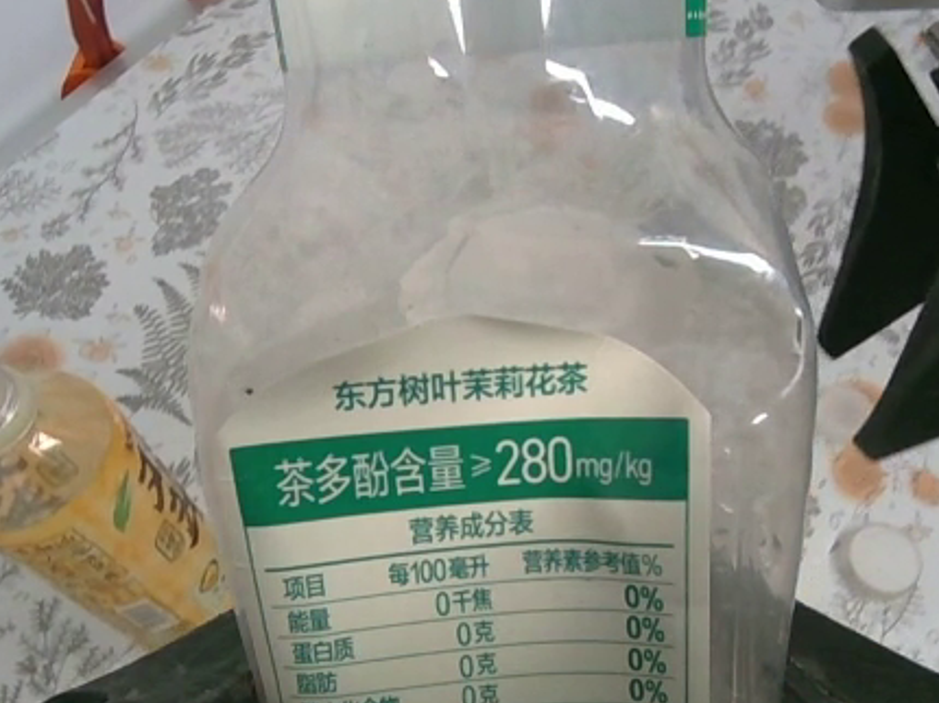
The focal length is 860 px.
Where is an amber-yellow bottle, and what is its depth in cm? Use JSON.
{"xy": [40, 468], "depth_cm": 26.5}
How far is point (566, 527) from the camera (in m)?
0.075
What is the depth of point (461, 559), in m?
0.076
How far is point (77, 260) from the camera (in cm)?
52.9
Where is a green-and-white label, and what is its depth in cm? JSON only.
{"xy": [472, 498], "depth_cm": 7.4}
